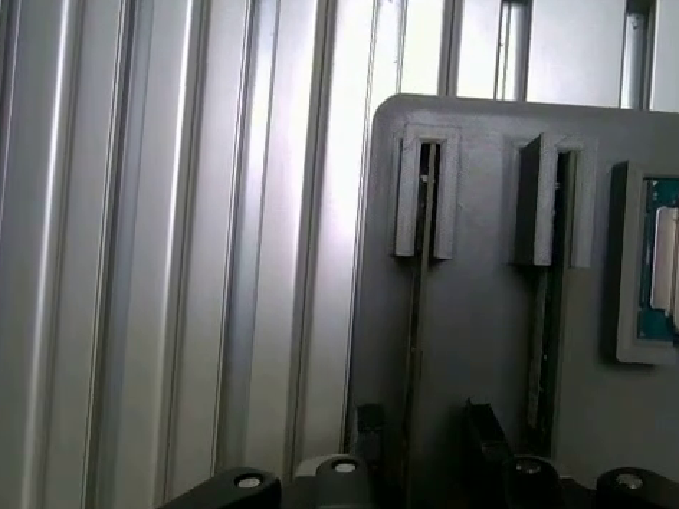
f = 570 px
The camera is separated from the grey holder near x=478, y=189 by 17 cm.
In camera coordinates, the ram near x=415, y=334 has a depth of 17 cm.
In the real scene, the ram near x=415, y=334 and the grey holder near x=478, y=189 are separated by 5 cm, point to point.
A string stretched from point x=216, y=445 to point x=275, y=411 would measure 2 cm.
